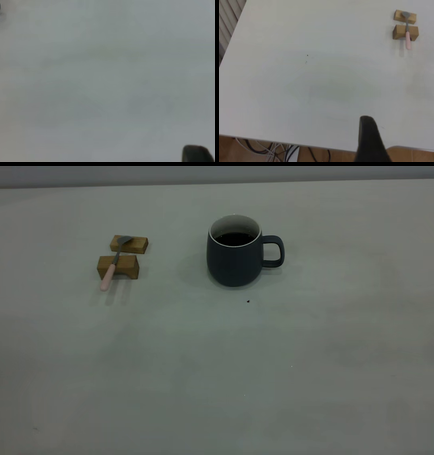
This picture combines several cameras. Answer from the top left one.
How far is the spot at [151, 0] located from the spot at [31, 105]? In metres, please.
=> 0.256 m.
Say the depth of the spot at [76, 29]. In metres, please.
=> 0.577 m.
how far behind the spot at [20, 146], depth-wise, is the spot at [151, 0]? In metres, please.
=> 0.109 m.
